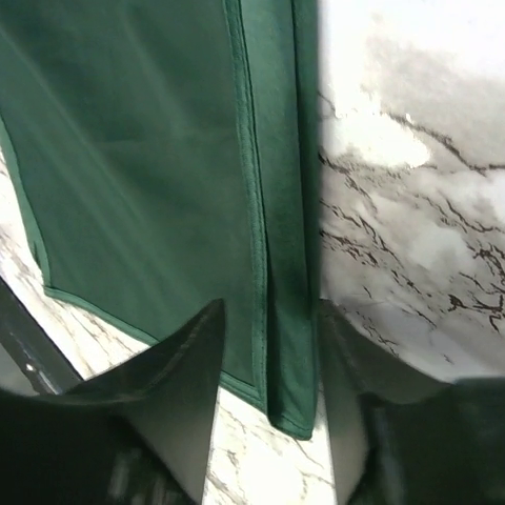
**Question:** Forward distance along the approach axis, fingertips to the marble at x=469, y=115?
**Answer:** 1.2 cm

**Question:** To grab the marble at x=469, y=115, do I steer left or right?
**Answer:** right

